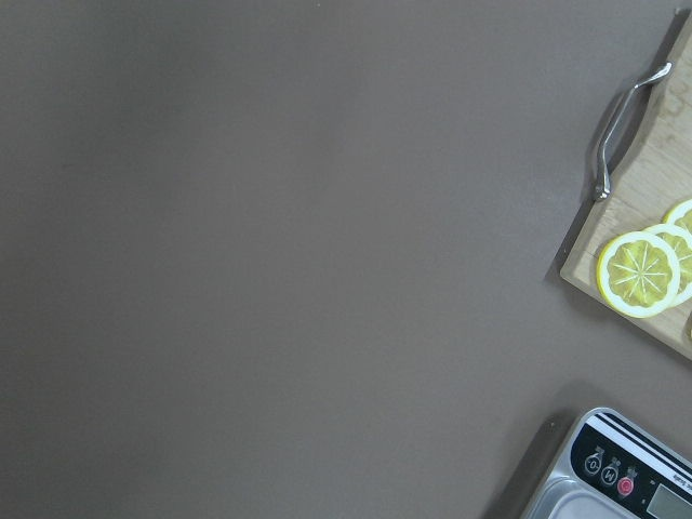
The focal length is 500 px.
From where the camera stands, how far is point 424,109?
34.0cm

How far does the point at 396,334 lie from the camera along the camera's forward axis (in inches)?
13.05

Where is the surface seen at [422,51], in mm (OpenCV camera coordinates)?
(51, -143, 341)

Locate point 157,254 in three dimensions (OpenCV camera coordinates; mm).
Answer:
(-115, -5, 307)

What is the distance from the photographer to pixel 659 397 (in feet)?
1.194

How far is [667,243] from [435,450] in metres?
0.211

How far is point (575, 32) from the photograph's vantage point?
0.362 m

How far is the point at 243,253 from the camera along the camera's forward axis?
31.6cm

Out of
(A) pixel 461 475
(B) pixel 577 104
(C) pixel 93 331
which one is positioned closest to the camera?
(C) pixel 93 331

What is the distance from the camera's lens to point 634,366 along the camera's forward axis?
1.185ft

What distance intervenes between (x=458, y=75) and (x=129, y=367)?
28.6 centimetres

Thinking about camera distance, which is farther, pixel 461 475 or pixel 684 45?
pixel 684 45

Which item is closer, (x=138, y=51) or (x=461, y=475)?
(x=138, y=51)

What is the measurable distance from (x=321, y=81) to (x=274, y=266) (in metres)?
0.125

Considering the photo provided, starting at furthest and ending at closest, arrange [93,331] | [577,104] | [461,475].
[577,104]
[461,475]
[93,331]

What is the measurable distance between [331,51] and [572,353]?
0.867 feet

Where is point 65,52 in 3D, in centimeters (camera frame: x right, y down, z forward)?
(-16.9, -12.7, 30.2)

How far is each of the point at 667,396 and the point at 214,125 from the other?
369 mm

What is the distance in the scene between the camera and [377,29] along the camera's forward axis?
0.336 metres

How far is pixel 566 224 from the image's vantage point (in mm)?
355

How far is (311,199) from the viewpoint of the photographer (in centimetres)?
32.5

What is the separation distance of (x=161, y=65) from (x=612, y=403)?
14.94 inches

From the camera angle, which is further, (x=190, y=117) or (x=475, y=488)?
(x=475, y=488)
